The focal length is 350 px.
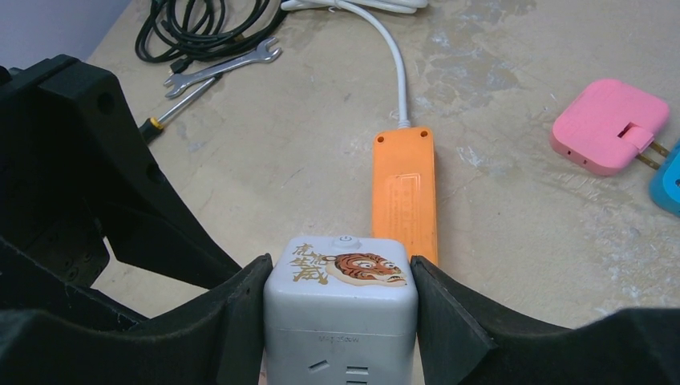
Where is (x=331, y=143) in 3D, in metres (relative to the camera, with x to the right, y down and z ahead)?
(-0.015, -0.053, 0.346)

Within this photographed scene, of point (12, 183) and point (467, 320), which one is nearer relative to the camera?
point (467, 320)

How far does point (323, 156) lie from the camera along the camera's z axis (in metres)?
0.345

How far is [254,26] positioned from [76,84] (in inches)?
14.90

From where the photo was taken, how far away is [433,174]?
267 mm

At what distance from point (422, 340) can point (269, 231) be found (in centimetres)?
24.4

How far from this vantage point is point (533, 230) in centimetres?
26.0

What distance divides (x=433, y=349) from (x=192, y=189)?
352 millimetres

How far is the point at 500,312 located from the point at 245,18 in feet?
1.591

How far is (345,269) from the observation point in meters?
0.135

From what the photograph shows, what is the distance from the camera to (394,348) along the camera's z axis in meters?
0.121

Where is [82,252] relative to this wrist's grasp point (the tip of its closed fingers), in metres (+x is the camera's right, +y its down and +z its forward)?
(-0.114, -0.002, 0.003)

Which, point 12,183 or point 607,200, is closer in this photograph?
point 12,183

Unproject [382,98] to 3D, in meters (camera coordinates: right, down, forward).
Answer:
(0.036, -0.098, 0.343)

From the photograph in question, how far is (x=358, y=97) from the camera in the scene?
35.3 cm

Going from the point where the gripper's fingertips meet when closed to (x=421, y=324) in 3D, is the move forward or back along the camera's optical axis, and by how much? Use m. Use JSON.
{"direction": "back", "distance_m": 0.032}

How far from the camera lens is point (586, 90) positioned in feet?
0.867

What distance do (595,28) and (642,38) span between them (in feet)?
0.115

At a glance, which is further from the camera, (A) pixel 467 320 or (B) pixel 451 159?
(B) pixel 451 159

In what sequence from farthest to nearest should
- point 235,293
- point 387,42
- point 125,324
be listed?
point 387,42 → point 125,324 → point 235,293

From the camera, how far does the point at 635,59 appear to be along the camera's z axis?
275 millimetres

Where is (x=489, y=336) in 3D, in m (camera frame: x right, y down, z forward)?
(0.026, 0.026, 0.064)

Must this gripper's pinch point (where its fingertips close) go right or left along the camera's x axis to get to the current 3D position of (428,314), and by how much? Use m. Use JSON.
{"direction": "right", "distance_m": 0.028}

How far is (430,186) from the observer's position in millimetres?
265

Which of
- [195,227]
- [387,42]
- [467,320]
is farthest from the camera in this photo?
[387,42]

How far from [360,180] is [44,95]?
24.0cm

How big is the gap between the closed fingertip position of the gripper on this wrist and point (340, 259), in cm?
0.5
